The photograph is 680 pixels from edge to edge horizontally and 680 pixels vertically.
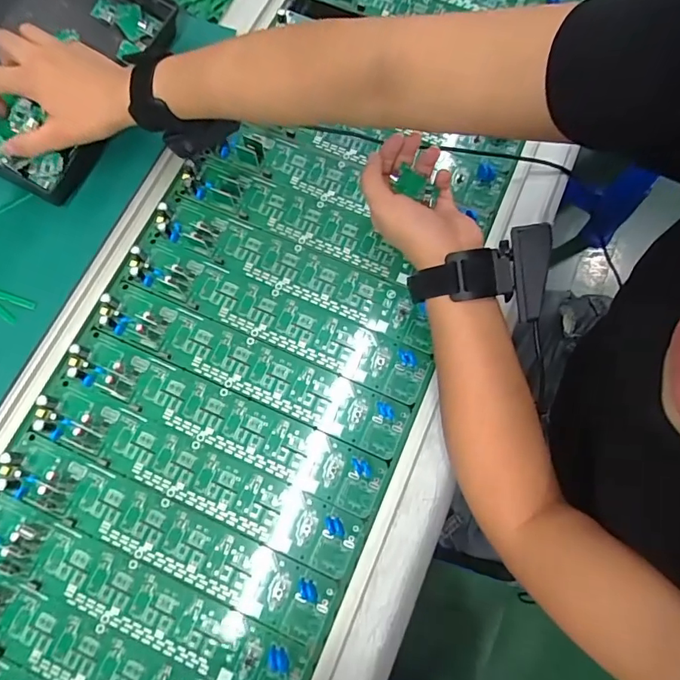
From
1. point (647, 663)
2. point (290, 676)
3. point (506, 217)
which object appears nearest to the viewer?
point (647, 663)

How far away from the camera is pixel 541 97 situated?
259 millimetres

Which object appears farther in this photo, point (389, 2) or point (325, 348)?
point (389, 2)

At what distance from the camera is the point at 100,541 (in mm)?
370

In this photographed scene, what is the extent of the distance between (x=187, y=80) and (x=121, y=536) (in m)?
0.347

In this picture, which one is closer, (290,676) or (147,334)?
(290,676)

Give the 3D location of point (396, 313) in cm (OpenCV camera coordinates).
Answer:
(5.0, -2.3, 42.1)

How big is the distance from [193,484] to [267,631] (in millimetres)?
121

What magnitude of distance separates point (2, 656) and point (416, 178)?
18.72 inches

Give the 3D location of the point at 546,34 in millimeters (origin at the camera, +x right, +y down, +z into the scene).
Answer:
(107, -159, 249)

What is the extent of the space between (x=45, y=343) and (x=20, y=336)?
23 mm

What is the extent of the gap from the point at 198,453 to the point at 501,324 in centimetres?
25.6

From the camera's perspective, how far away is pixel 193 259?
1.427 ft

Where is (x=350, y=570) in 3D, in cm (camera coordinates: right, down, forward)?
(0.8, 17.5, 36.4)

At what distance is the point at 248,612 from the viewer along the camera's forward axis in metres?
0.357

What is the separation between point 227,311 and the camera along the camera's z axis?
421mm

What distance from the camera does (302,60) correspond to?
1.034ft

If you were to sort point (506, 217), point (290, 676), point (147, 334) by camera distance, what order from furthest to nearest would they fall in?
point (506, 217), point (147, 334), point (290, 676)

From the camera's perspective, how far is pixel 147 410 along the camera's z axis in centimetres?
39.7

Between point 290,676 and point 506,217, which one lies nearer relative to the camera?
point 290,676

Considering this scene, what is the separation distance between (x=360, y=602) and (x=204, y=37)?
0.552m

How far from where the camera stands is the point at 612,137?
0.268 m

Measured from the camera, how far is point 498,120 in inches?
11.20
